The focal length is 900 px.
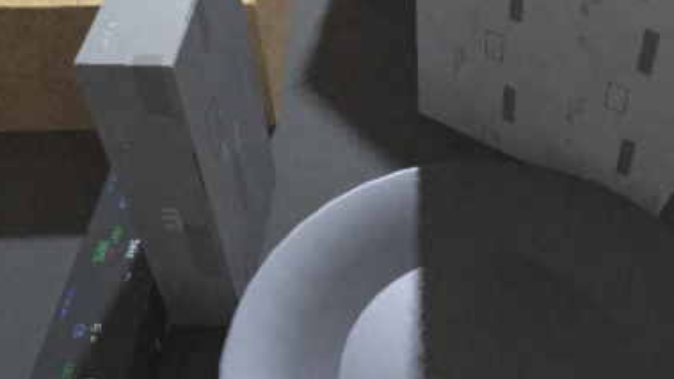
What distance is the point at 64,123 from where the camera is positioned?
1.872ft

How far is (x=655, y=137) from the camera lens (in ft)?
1.46

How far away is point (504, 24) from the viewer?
0.46 m

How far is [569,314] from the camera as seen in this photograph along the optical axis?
45.0cm

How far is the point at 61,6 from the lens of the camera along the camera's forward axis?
504 mm

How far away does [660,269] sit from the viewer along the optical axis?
1.469 ft

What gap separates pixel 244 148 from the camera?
454 millimetres

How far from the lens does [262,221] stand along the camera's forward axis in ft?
1.64

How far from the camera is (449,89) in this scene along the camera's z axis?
52.8cm
